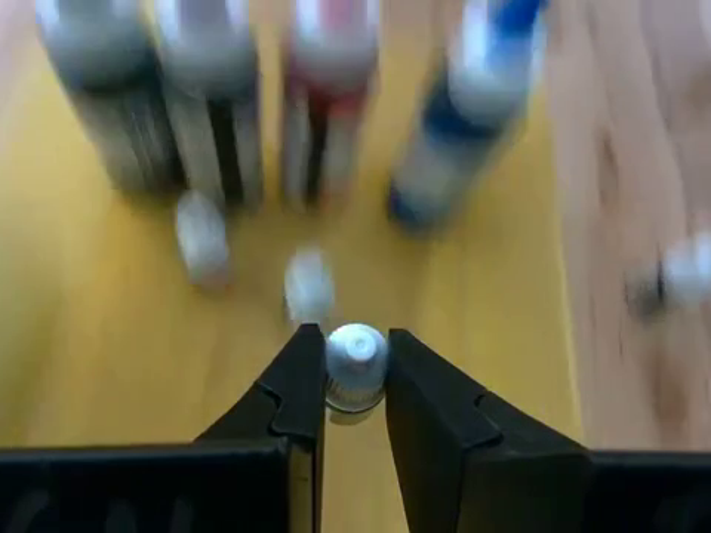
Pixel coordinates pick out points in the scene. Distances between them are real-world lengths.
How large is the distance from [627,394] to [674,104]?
192 mm

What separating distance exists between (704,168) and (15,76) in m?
0.377

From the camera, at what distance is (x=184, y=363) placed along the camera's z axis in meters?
0.188

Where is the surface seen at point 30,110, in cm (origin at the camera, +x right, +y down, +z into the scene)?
(-16.3, -7.9, 22.9)

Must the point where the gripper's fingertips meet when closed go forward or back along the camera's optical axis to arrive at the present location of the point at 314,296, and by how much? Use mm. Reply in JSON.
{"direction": "forward", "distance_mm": 54}

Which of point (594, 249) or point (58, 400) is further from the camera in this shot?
point (594, 249)

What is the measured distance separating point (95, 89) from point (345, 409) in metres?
0.126

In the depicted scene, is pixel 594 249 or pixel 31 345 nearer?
pixel 31 345

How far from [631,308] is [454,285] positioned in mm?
86

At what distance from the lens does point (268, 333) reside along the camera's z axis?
7.85 inches

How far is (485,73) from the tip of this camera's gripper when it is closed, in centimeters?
9.4

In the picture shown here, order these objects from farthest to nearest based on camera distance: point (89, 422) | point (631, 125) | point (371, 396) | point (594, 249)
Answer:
1. point (631, 125)
2. point (594, 249)
3. point (89, 422)
4. point (371, 396)

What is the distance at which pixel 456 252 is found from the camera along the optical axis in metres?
0.231

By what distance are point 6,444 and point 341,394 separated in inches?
5.70

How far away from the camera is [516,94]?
15.1 cm

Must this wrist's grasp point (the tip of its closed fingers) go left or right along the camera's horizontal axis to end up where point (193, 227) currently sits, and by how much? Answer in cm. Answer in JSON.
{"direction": "left", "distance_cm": 6.0}

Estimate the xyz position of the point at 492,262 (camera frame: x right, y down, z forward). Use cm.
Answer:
(6.5, -0.2, 23.2)

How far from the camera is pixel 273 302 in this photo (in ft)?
0.674

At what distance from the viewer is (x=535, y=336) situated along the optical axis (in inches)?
8.61

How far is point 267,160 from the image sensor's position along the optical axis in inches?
9.35

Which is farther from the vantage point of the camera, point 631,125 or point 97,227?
point 631,125

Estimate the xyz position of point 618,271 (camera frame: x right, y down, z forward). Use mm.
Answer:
(128, 3, 241)

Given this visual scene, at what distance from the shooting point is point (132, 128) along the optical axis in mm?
164

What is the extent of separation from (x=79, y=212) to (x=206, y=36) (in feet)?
0.390

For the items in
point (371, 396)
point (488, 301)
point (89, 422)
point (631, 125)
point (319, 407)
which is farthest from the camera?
point (631, 125)

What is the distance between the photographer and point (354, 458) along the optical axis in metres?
0.183

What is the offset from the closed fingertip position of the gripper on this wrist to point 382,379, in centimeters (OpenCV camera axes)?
(0.3, 0.3, -1.0)
